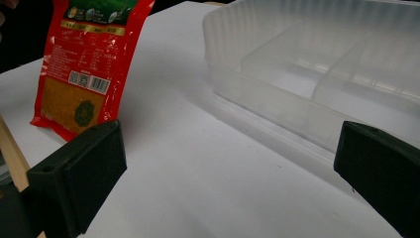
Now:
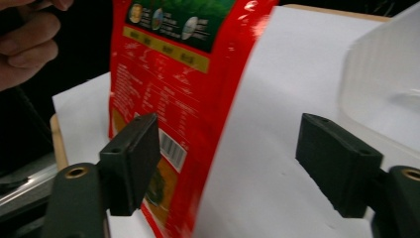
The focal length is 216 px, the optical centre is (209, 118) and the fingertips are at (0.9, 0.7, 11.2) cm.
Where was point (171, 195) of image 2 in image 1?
[99, 111]
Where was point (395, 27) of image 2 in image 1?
[235, 8]
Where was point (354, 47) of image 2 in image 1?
[206, 17]
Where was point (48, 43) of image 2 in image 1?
out of view
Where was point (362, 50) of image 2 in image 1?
[214, 20]
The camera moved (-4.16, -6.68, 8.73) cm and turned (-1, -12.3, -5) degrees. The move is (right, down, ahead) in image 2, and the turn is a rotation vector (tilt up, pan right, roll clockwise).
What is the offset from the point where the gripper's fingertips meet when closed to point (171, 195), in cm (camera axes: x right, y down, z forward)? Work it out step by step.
In image 1: (99, 111)
Lens distortion: small
Corrected for the turn = (99, 111) rotated by (1, 12.3, 5) degrees = (153, 101)
Parallax in y = 101 - 195 = -94 px
Pixels from centre = 101 - 118 = -17 px
Depth = (focal length · move down - pixels from centre · move ahead) / parallax = (216 · (-6.68) - (-17) · 8.73) / (-94) = (-1442.88 - (-148.41)) / (-94) = -1294.47 / (-94) = 13.8 cm
Right of the camera = (x - centre x) · depth / focal length = (171 - 209) · 13.8 / 216 = -2.4 cm
Down from the camera = (y - centre y) · depth / focal length = (195 - 118) · 13.8 / 216 = 4.9 cm
Offset = (right, down, depth) - fingertips = (-2.4, 4.9, 13.8) - (0.9, 0.7, 11.2) = (-3.3, 4.2, 2.6) cm
If I closed now, would that point be between the fingertips? no
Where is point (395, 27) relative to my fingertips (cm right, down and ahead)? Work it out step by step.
In image 1: (235, 8)
Lens distortion: small
Corrected for the turn = (235, 8) rotated by (1, 12.3, 5) degrees = (295, 2)
Parallax in x = 295 - 395 = -100 px
Pixels from centre = 295 - 209 = 86 px
Depth = (focal length · move right - pixels from centre · move ahead) / parallax = (216 · (-4.16) - 86 · 8.73) / (-100) = (-898.56 - 750.78) / (-100) = -1649.34 / (-100) = 16.5 cm
Right of the camera = (x - centre x) · depth / focal length = (395 - 209) · 16.5 / 216 = 14.2 cm
Down from the camera = (y - centre y) · depth / focal length = (27 - 118) · 16.5 / 216 = -7.0 cm
Offset = (right, down, depth) - fingertips = (14.2, -7.0, 16.5) - (0.9, 0.7, 11.2) = (13.3, -7.7, 5.3) cm
If I closed now, would that point be between the fingertips? no
